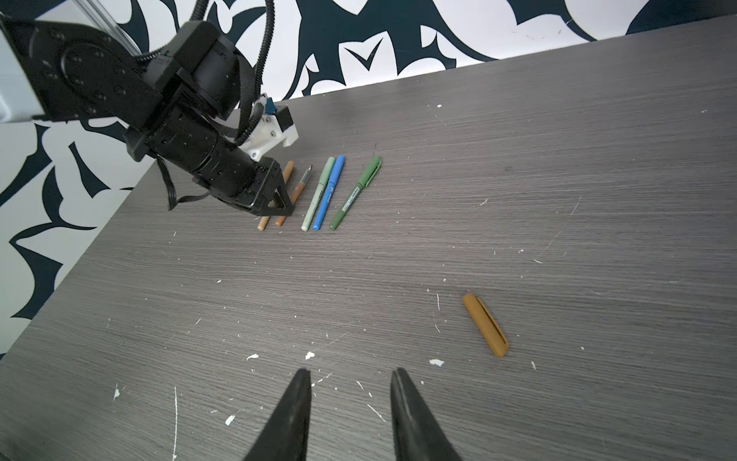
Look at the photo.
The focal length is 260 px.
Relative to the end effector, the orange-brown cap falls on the right.
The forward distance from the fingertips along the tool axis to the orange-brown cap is 5 inches.
